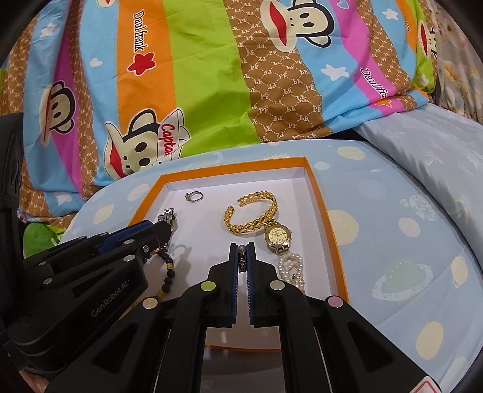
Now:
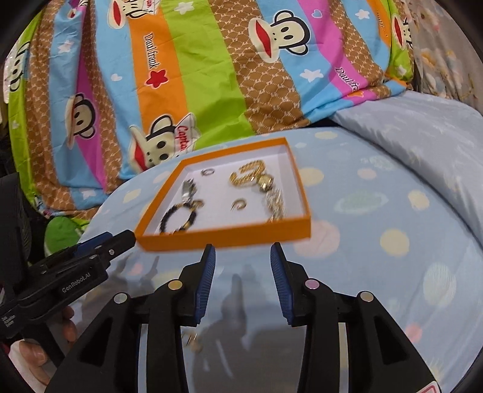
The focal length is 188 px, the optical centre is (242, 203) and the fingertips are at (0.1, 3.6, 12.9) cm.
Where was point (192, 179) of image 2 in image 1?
[172, 209]
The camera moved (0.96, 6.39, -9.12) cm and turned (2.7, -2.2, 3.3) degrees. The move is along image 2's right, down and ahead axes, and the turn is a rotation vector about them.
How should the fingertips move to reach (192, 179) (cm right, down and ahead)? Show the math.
In image 1: (172, 209)
Lens distortion: small
Without the rotation = (172, 209) rotated by (-2.7, 2.2, -3.3) degrees = (181, 222)
Disparity in y = 222 - 179 = 43 px
Pixels from centre = 222 - 203 = 19 px
Depth = (focal length · move down - pixels from centre · move ahead) / disparity = (188 · 6.39 - 19 · (-9.12)) / 43 = (1201.32 - (-173.28)) / 43 = 1374.6 / 43 = 32.0 cm
Right of the camera ≈ -8.8 cm
Down from the camera ≈ -4.1 cm
Offset = (right, down, depth) - fingertips = (-8.8, -4.1, 32.0) - (0.1, 3.6, 12.9) = (-8.9, -7.7, 19.1) cm
Between the fingers? no
